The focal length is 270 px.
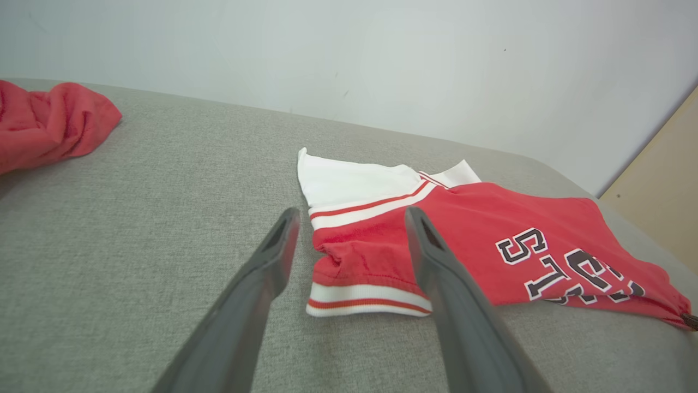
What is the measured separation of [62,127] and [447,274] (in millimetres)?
275

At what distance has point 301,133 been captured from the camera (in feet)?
1.095

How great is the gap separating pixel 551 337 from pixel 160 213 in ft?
1.005

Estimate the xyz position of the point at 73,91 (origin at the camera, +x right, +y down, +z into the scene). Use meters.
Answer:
(-0.236, -0.100, 0.213)

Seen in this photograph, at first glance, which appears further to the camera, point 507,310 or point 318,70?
point 318,70

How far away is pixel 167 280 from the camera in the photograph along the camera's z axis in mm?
147

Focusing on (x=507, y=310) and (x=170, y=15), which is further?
(x=170, y=15)

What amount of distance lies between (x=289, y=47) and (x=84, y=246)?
0.530 meters

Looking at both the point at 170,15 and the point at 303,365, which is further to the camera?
the point at 170,15

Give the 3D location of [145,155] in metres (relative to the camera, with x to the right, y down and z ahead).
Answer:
(-0.171, -0.044, 0.217)

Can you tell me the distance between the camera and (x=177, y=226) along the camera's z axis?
17.3 centimetres

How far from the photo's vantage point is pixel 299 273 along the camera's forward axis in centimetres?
17.4

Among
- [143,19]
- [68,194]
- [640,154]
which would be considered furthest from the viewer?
[640,154]

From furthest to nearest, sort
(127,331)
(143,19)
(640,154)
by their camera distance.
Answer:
(640,154) → (143,19) → (127,331)

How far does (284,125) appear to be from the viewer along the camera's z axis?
342 mm

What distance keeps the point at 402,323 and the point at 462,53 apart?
683mm

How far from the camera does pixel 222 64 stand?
526 millimetres

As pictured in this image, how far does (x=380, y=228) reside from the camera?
188 millimetres

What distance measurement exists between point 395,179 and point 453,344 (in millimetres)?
218

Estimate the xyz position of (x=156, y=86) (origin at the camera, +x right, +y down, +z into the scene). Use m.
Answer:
(-0.388, -0.246, 0.519)

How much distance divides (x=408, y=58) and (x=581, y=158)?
81.0cm

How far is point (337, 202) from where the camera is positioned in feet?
0.716

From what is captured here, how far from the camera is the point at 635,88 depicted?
0.796 meters
